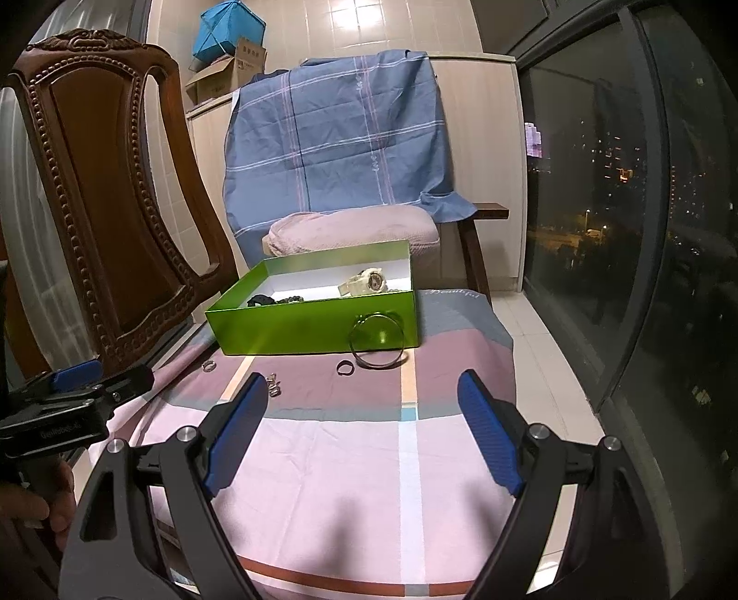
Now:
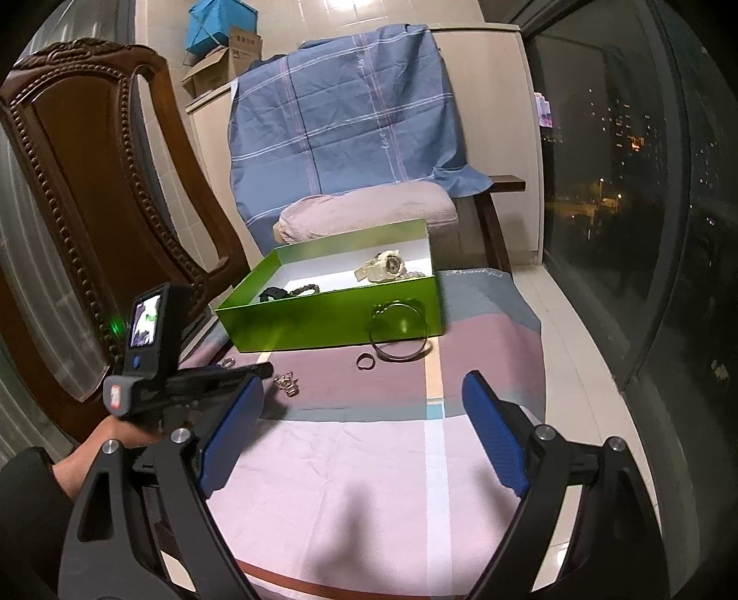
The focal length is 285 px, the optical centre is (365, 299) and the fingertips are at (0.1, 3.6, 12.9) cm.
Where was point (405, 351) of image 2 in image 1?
[383, 360]
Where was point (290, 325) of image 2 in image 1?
[275, 331]
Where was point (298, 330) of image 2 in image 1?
[282, 336]
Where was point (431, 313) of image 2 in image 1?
[408, 325]
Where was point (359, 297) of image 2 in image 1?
[342, 306]
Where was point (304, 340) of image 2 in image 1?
[288, 346]
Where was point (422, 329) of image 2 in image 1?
[400, 340]
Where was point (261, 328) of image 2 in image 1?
[247, 333]
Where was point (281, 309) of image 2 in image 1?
[268, 314]
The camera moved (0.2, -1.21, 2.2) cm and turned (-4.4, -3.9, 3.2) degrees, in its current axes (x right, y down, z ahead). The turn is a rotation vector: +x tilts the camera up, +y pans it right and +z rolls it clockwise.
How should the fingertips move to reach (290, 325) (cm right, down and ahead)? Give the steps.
Same point in image 1: (275, 331)
Lens distortion: too large to triangulate
Estimated depth ≈ 32.0 cm
Right of the camera ≈ -8.6 cm
Down from the camera ≈ 2.9 cm
From the fingertips = (right, down, depth) − fingertips = (-8.6, 2.9, 32.0) − (0.1, 3.6, 12.9) = (-8.7, -0.7, 19.1) cm
Would the fingertips close on that exact spot? no
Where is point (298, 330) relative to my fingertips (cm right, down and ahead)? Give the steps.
Same point in image 1: (282, 336)
Lens distortion: too large to triangulate
Estimated depth ≈ 32.2 cm
Right of the camera = (x − centre x) × depth ÷ focal length = (298 − 365) × 32.2 ÷ 285 = -7.6 cm
Down from the camera = (y − centre y) × depth ÷ focal length = (330 − 299) × 32.2 ÷ 285 = 3.5 cm
From the fingertips = (right, down, depth) − fingertips = (-7.6, 3.5, 32.2) − (0.1, 3.6, 12.9) = (-7.7, -0.1, 19.3) cm
Would the fingertips close on that exact spot? no
